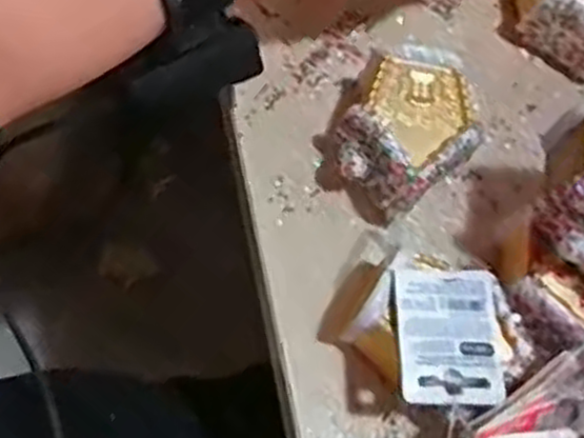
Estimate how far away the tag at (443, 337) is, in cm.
35.1
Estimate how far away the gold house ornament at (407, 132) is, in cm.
41.8
